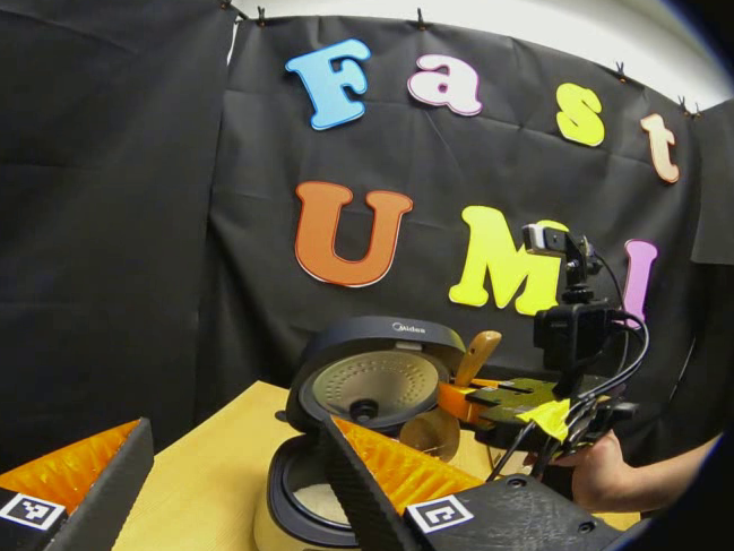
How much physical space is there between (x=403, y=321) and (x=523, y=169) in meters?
0.81

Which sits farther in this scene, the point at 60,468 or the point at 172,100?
the point at 172,100

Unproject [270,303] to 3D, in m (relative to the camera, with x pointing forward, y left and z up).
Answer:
(0.986, 0.268, -0.092)

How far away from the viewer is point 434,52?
0.94 meters

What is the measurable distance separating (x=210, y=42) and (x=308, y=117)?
0.41 m

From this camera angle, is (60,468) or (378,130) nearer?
(60,468)

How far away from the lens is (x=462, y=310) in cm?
98.1

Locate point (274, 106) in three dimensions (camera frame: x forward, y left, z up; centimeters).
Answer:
(96.4, 24.7, 58.4)

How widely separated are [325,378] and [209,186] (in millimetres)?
771

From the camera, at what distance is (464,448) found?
2.383 ft

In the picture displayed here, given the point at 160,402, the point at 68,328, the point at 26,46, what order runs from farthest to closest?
the point at 160,402, the point at 68,328, the point at 26,46

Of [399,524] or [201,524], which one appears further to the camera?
[201,524]

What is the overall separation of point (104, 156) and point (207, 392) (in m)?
0.84

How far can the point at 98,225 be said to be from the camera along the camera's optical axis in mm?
608

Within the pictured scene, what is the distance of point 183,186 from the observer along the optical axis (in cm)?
83.1

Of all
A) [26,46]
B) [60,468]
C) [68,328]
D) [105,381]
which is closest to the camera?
[60,468]

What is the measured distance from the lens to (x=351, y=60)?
94.4cm

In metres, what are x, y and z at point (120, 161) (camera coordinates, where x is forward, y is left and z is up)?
(0.623, 0.526, 0.297)

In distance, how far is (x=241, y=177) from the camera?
0.95 m

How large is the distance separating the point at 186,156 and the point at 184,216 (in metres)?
0.19

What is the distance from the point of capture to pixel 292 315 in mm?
990

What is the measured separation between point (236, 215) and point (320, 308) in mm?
381

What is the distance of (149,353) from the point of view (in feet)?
2.65
